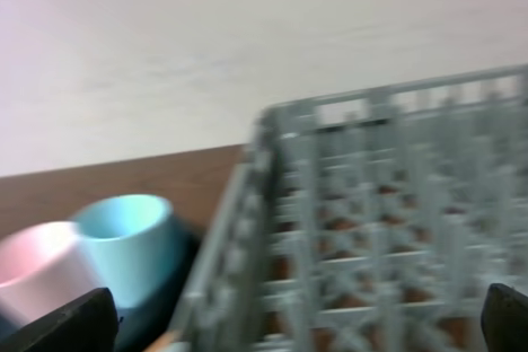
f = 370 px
Give me the fingertip distance to the pink cup seen at (31, 275). about 0.265m
Give me the fingertip distance to the large grey plastic dishwasher rack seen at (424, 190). about 0.320m
Give me the fingertip distance to the light blue cup seen at (121, 223). about 0.287m
